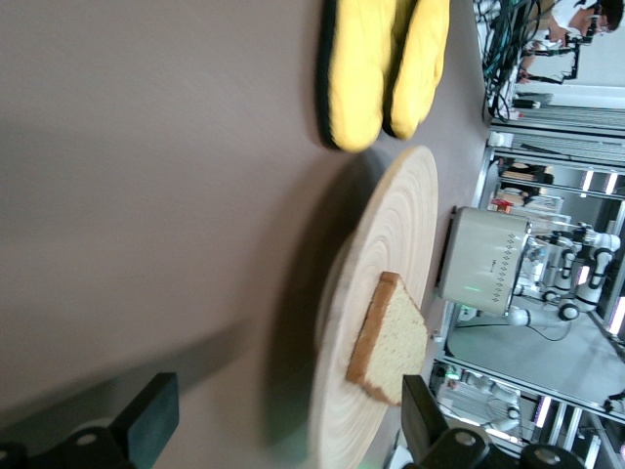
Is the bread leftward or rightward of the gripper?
right
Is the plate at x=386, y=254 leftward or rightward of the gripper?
right
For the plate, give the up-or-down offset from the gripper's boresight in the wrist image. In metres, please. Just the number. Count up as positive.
0.037
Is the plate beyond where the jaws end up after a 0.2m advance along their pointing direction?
nope
